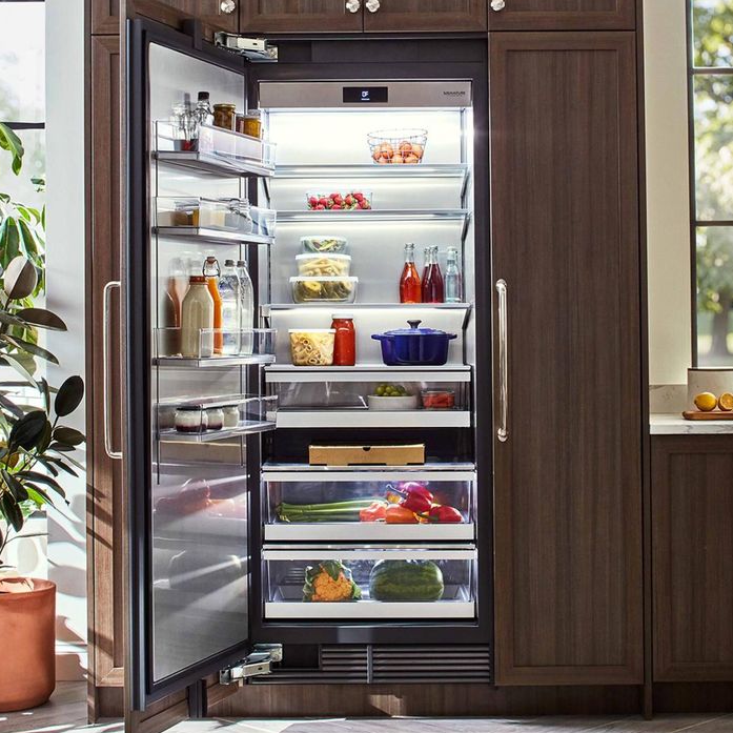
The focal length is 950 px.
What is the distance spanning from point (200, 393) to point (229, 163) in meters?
0.71

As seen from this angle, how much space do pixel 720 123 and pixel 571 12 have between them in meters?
1.05

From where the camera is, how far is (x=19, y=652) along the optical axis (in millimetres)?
3195

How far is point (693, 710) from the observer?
319cm

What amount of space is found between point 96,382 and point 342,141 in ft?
4.02

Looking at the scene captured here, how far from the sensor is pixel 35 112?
387 cm

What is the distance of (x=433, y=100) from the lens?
311 cm

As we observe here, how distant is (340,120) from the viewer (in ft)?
11.3

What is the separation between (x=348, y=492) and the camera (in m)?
3.32

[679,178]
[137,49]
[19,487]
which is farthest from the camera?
[679,178]

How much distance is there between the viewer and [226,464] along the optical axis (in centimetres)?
304

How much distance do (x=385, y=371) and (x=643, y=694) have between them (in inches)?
53.8

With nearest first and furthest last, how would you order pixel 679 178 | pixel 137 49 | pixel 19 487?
1. pixel 137 49
2. pixel 19 487
3. pixel 679 178

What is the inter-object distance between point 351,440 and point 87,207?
46.6 inches

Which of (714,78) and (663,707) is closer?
(663,707)

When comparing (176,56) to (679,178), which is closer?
(176,56)

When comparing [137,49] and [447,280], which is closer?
[137,49]

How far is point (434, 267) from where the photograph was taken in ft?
11.0

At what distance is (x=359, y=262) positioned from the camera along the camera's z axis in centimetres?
350

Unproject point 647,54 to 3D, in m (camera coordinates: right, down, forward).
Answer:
(1.09, -1.21, 3.68)

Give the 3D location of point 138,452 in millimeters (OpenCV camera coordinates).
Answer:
(-634, 240, 2650)

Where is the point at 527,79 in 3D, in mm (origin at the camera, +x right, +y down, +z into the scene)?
(515, -918, 3049)

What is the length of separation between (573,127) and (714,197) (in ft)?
3.36
